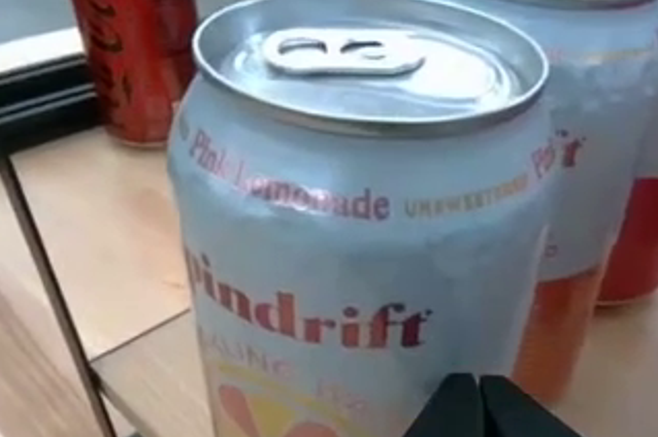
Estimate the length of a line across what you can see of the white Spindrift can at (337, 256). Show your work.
Real size ≈ 5.6 cm
Opposite edges: (189, 272), (546, 235)
Size in pixels = sqrt((546 - 189)^2 + (272 - 235)^2) = 359 px
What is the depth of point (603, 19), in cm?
13.4
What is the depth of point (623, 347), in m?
0.23
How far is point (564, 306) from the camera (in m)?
0.18
